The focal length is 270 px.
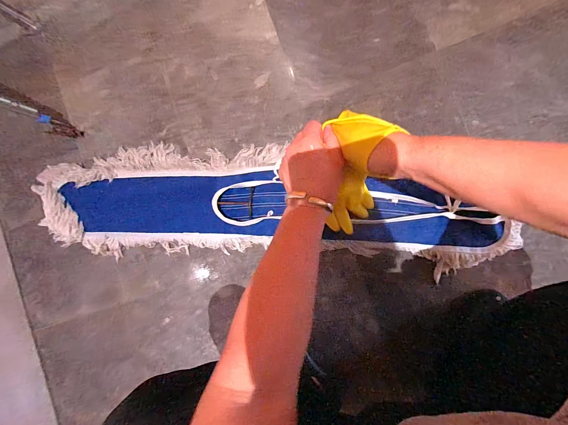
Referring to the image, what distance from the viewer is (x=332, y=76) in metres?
0.599

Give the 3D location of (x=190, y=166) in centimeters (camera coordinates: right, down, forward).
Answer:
(-21.9, -10.7, 62.7)

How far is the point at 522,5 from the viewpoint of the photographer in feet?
1.726

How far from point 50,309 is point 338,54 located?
945 mm

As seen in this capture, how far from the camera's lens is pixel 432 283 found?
0.576 m

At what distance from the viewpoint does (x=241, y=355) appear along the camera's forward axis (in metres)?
0.254

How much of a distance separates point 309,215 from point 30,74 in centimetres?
115.1

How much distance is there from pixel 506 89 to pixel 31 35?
3.715ft

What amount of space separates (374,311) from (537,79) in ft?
1.865

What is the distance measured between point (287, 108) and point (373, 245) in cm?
36.1

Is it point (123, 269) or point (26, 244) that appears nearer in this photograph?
point (123, 269)

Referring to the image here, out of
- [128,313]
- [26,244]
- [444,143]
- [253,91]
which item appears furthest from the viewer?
[26,244]

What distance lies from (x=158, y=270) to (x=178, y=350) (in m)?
0.202

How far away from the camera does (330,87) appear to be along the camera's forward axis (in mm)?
598

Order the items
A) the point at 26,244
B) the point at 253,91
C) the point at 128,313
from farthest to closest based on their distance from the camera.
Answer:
the point at 26,244, the point at 128,313, the point at 253,91

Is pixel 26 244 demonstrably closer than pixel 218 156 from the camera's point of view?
No

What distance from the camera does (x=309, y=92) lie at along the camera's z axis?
1.973ft

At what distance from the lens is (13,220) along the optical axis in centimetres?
75.5

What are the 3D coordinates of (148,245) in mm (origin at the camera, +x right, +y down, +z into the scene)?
(-334, 81, 660)

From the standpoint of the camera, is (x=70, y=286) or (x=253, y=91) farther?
(x=70, y=286)

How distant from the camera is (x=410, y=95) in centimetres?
55.7

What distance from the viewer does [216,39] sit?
62.9 cm

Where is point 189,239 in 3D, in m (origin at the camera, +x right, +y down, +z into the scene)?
(-0.221, 0.063, 0.628)
